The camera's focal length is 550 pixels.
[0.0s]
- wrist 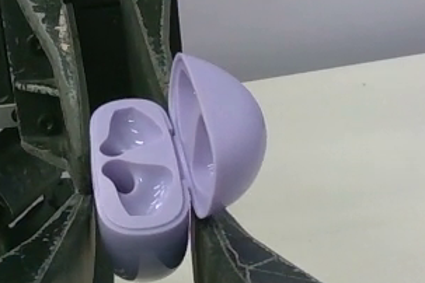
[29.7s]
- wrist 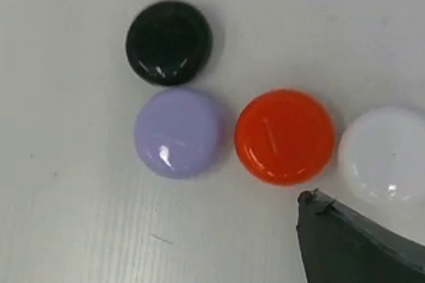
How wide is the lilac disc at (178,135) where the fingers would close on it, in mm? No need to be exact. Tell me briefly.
Close to 50mm.

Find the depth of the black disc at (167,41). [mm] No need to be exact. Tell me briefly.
Depth: 300mm.

